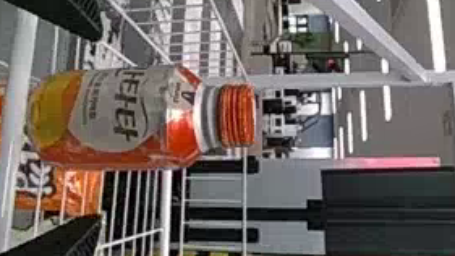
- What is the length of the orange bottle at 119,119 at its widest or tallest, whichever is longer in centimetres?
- 12.9 cm
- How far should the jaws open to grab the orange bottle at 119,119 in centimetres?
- 5.6 cm
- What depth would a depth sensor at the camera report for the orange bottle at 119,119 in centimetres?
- 18.9 cm
